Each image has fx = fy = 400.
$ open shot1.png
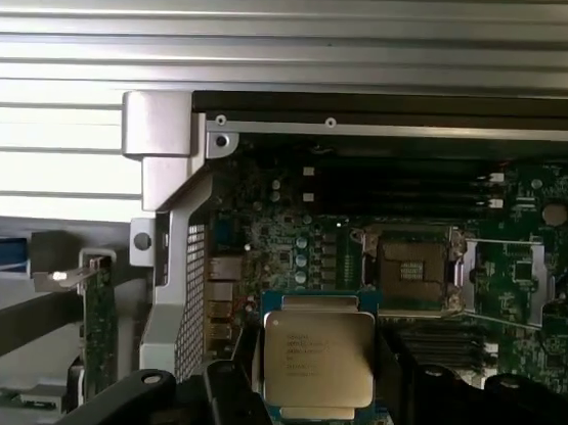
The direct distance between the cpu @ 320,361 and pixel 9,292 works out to 33.7 cm.
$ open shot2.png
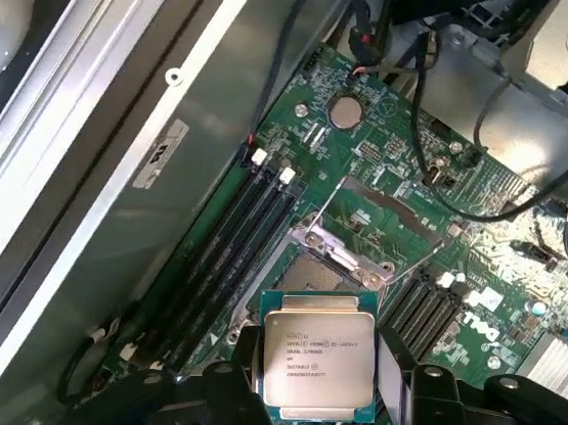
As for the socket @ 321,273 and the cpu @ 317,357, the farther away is the socket.
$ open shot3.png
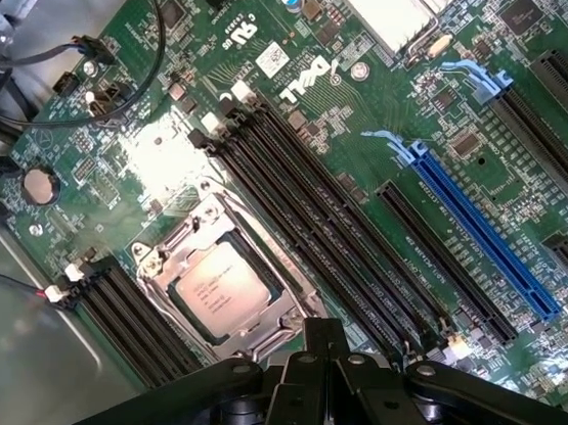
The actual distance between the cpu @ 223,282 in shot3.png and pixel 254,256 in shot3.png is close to 2.2 cm.
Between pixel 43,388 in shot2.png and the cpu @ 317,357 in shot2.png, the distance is 13.3 cm.
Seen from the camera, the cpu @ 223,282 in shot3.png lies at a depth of 20.6 cm.
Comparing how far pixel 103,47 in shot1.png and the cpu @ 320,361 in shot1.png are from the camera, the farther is pixel 103,47 in shot1.png.
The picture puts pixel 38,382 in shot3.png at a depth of 20.1 cm.
